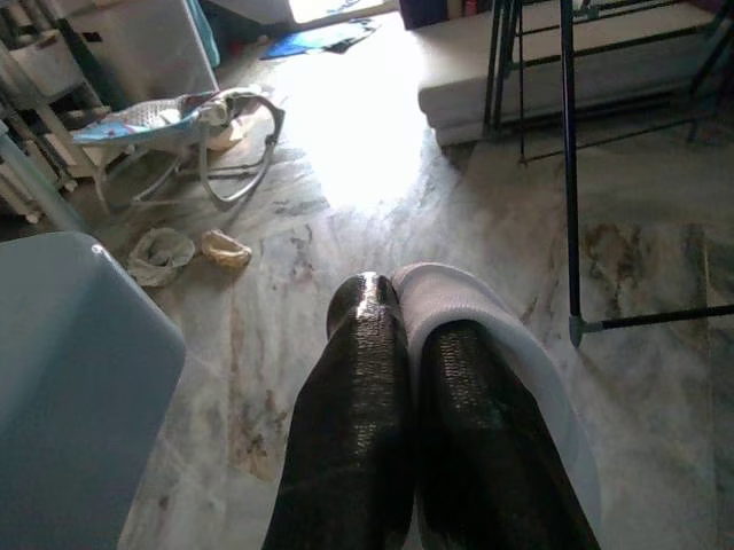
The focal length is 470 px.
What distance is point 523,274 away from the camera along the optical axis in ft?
3.221

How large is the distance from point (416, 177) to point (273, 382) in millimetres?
713

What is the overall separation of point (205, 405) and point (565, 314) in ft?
2.356

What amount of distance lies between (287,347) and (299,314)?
89mm

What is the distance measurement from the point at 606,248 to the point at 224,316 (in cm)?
85.5

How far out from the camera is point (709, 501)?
63.6cm

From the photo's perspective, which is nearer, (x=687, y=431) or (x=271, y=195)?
(x=687, y=431)

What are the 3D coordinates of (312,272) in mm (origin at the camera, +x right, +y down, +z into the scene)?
(-142, -5, 1120)

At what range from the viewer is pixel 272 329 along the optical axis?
3.326 feet

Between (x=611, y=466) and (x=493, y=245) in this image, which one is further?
(x=493, y=245)

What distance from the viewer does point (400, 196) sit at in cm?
127.1

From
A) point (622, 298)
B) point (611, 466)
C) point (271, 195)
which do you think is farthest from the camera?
point (271, 195)

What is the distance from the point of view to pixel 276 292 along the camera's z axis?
3.578 feet

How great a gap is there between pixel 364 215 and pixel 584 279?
56.3cm

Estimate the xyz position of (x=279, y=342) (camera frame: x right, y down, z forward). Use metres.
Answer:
(-0.195, 0.143, 0.983)

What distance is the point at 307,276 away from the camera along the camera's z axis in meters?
1.110

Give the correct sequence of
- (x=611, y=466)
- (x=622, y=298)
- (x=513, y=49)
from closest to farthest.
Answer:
(x=611, y=466) < (x=622, y=298) < (x=513, y=49)

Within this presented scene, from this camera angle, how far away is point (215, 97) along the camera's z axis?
134.4 centimetres

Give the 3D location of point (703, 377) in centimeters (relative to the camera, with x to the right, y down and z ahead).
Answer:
(54.3, 17.0, 75.9)

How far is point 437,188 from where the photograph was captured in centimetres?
126.4

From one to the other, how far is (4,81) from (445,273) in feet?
6.321

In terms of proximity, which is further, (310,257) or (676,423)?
(310,257)

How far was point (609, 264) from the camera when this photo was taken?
0.958 metres
